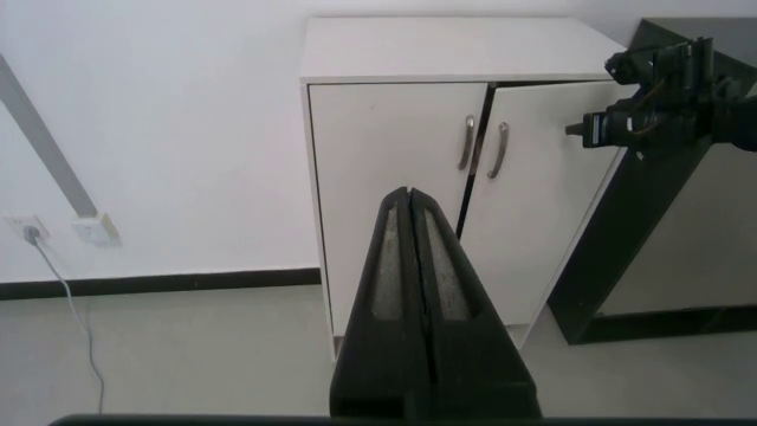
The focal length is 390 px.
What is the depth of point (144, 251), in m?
1.011
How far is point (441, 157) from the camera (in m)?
0.575
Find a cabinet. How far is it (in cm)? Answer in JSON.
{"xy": [450, 47], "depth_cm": 55.6}
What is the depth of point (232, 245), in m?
1.030
